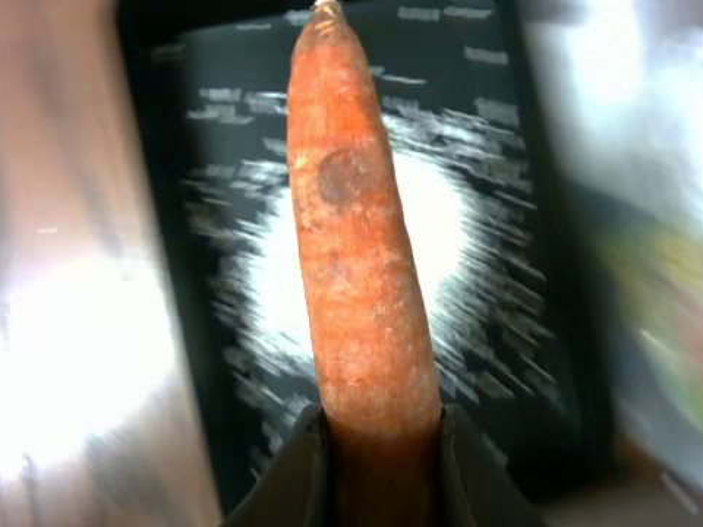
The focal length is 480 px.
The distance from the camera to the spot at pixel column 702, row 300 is 24.2 centimetres.
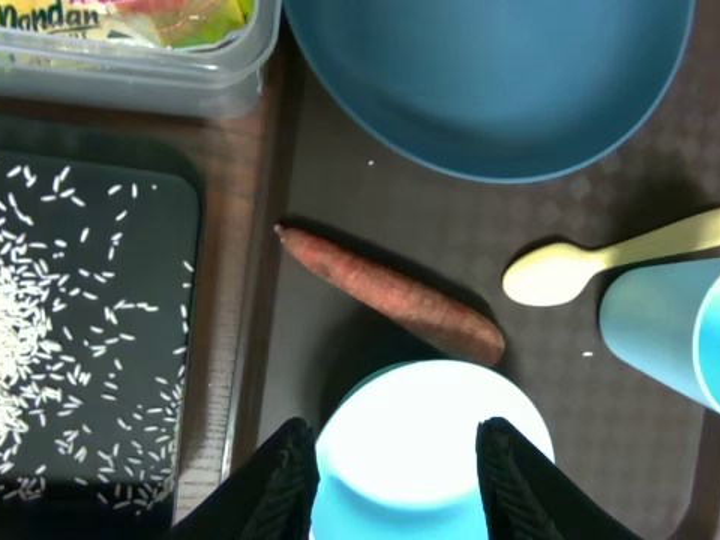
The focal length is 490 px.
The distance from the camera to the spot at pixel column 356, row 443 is 26.1 centimetres.
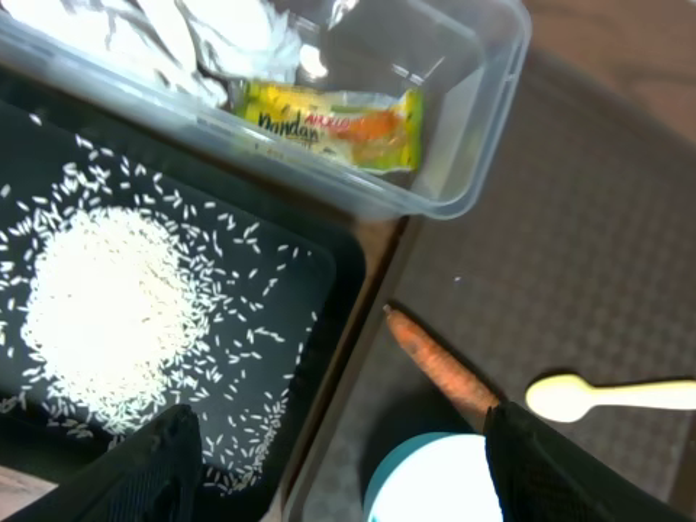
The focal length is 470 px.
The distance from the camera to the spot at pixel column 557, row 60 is 37.7 centimetres.
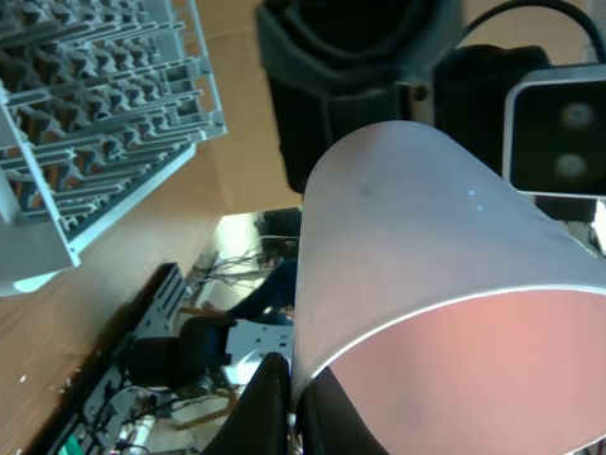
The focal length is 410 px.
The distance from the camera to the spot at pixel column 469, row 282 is 6.6 centimetres.
